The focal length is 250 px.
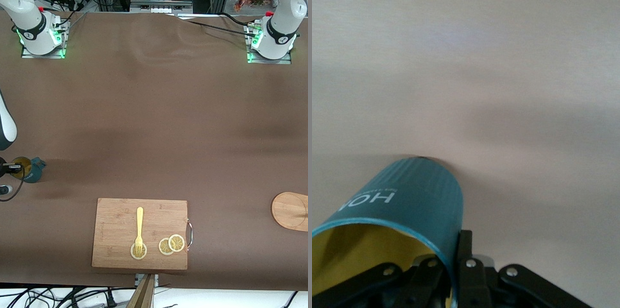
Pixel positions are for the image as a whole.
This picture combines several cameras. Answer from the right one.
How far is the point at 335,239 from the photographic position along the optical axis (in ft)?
0.496

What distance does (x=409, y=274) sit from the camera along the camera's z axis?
116 mm

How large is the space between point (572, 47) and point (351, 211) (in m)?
0.177

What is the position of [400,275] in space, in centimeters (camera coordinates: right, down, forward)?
(-3.0, 5.6, 11.4)

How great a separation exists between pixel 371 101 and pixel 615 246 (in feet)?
0.822

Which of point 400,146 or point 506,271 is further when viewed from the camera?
point 400,146

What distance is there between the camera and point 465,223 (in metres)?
0.225

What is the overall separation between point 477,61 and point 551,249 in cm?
18.0

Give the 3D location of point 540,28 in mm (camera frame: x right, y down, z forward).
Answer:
(53, -89, 174)

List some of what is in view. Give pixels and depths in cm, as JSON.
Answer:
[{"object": "cup", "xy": [394, 224], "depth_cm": 10.9}]

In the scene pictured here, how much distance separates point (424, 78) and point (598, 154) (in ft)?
0.497

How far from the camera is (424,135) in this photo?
0.661 feet

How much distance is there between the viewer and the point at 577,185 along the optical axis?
209mm

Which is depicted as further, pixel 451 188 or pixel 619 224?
pixel 619 224

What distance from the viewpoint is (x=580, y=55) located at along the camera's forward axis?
17.8 cm

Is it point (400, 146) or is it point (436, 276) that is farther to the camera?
point (400, 146)

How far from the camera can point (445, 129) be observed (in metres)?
0.199

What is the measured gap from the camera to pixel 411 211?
0.121 meters
